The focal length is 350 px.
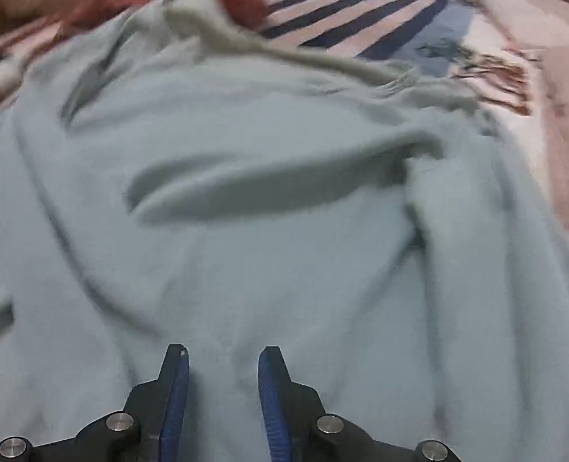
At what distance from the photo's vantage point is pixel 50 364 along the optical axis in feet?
0.354

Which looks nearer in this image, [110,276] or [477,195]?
[110,276]

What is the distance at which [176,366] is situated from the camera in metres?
0.096

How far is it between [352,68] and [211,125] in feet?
0.495

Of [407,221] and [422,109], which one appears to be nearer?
[407,221]

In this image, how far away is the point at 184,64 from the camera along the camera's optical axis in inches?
10.88

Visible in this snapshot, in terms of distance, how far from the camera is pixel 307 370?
0.117 metres

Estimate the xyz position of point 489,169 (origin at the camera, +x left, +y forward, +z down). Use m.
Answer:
(-0.121, 0.179, -0.038)

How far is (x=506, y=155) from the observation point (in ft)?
0.618

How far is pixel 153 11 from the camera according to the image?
0.280m

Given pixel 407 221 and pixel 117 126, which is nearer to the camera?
pixel 407 221

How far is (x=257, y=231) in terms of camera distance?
0.159 meters

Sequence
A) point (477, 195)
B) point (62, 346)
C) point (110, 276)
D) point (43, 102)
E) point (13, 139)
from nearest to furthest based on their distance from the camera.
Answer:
point (62, 346), point (110, 276), point (477, 195), point (13, 139), point (43, 102)

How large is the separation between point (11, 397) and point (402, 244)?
0.182m

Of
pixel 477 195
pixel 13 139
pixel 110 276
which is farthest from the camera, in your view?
pixel 13 139

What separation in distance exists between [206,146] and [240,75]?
0.116 m

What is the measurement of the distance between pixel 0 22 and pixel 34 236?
2.331ft

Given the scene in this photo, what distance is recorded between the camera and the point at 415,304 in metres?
0.136

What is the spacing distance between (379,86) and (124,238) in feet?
0.760

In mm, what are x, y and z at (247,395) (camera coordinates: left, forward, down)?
(11, 110, 56)

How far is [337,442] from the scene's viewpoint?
6.8cm

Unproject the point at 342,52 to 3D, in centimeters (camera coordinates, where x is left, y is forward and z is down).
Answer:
(-7.0, 34.7, -19.4)

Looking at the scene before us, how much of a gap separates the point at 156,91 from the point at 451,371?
0.256m
